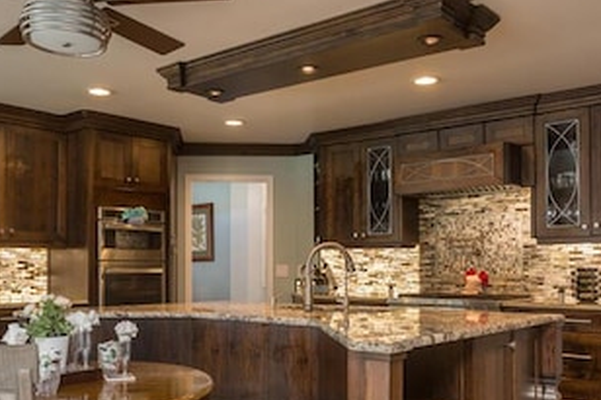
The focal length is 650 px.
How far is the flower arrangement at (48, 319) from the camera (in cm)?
241.4
